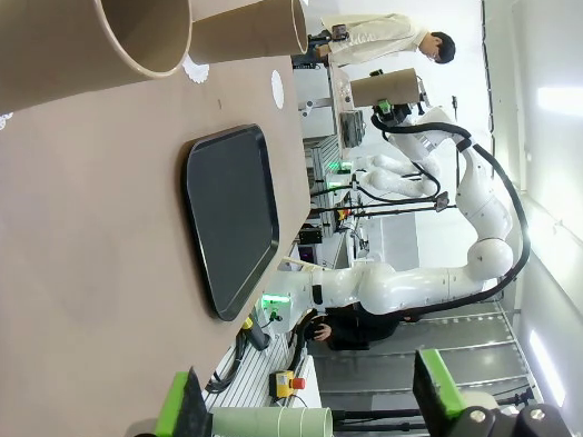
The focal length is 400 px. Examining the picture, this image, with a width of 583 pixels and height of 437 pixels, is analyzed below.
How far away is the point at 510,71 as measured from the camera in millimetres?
3524

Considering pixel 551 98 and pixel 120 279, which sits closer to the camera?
pixel 120 279

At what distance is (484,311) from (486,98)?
2.322 m

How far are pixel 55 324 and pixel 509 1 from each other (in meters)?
4.446

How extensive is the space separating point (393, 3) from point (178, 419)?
3.597 metres

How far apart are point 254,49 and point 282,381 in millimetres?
995

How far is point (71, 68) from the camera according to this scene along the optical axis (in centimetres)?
15.3

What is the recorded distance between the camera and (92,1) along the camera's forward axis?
0.126 m

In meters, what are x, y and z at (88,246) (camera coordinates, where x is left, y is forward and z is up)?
(0.179, 0.324, -0.025)

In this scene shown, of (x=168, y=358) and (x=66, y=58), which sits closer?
(x=66, y=58)

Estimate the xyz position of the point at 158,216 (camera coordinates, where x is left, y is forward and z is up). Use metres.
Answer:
(0.149, 0.435, 0.002)

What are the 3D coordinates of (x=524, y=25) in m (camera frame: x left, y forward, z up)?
(-2.182, 3.041, 1.842)

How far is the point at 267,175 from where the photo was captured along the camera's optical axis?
2.576ft

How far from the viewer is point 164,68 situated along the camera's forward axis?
180 mm

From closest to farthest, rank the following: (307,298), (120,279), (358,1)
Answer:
(120,279)
(307,298)
(358,1)

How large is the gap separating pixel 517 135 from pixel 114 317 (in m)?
4.286

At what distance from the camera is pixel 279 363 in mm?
1287

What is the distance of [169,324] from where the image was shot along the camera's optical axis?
443mm

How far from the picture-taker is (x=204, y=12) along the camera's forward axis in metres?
0.530

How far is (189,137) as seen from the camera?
50.8 cm

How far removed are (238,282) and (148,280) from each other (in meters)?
0.244

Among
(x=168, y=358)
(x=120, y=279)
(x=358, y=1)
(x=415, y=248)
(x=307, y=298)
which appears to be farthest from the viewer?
(x=358, y=1)

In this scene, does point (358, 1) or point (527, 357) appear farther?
point (527, 357)
